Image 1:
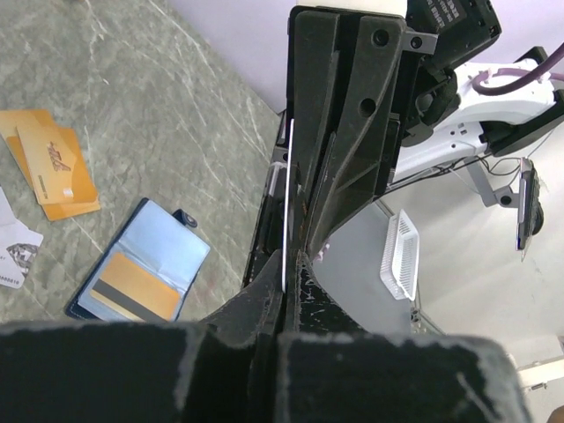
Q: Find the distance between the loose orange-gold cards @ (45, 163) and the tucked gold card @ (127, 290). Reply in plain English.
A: The vector from the loose orange-gold cards @ (45, 163) to the tucked gold card @ (127, 290) has a length of 15.0 cm.
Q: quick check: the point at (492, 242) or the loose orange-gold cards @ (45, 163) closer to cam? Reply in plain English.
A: When the point at (492, 242) and the loose orange-gold cards @ (45, 163) are compared by distance to the camera, the closer is the loose orange-gold cards @ (45, 163).
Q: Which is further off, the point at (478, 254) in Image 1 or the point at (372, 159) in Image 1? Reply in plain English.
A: As for the point at (478, 254) in Image 1 and the point at (372, 159) in Image 1, the farther away is the point at (478, 254) in Image 1.
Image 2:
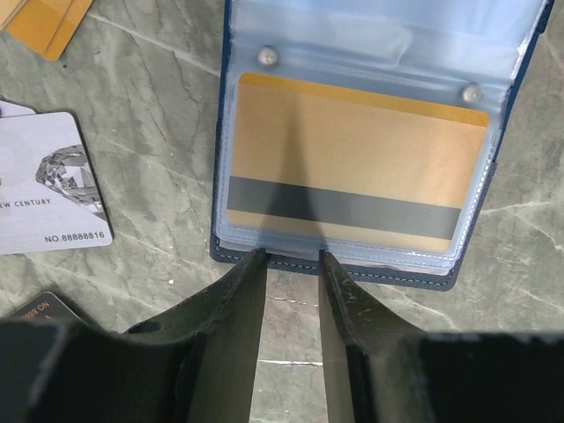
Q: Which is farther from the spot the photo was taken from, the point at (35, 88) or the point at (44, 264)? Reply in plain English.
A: Of the point at (35, 88) and the point at (44, 264), the more remote from the camera is the point at (44, 264).
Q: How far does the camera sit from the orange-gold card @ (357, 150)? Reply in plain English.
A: The distance between the lens and the orange-gold card @ (357, 150) is 13.1 cm.
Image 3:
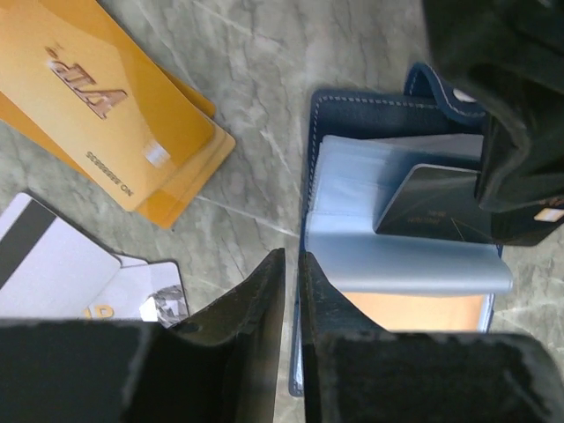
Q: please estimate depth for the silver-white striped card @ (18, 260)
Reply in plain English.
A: Measured from the camera, the silver-white striped card @ (18, 260) is 18.5 cm away.
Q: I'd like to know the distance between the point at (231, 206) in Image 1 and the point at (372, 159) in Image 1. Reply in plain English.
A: The segment joining the point at (231, 206) in Image 1 and the point at (372, 159) in Image 1 has a length of 38.7 cm.
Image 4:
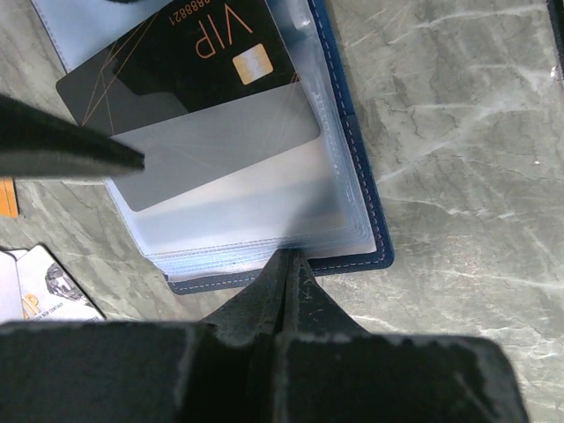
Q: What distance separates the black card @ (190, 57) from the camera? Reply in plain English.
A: The camera sees the black card @ (190, 57) at a depth of 12.1 cm.
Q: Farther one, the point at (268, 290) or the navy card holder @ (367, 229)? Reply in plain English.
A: In terms of distance to the camera, between the point at (268, 290) and the navy card holder @ (367, 229) the larger belongs to the navy card holder @ (367, 229).
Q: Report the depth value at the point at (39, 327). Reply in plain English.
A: The distance from the camera to the point at (39, 327) is 3.6 cm.
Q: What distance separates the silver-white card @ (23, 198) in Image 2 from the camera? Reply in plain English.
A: The z-distance from the camera to the silver-white card @ (23, 198) in Image 2 is 15.6 cm.
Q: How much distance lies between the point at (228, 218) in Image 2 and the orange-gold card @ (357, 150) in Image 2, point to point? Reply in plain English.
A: From the point at (228, 218) in Image 2 to the orange-gold card @ (357, 150) in Image 2 it is 5.3 cm.
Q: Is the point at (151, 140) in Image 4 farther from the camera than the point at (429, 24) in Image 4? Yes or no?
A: yes
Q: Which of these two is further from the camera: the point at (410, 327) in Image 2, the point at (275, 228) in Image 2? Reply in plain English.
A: Of the point at (410, 327) in Image 2 and the point at (275, 228) in Image 2, the more distant from the viewpoint is the point at (275, 228) in Image 2.
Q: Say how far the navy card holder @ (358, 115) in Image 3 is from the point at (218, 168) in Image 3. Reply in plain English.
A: The segment joining the navy card holder @ (358, 115) in Image 3 and the point at (218, 168) in Image 3 has a length of 6.7 cm.
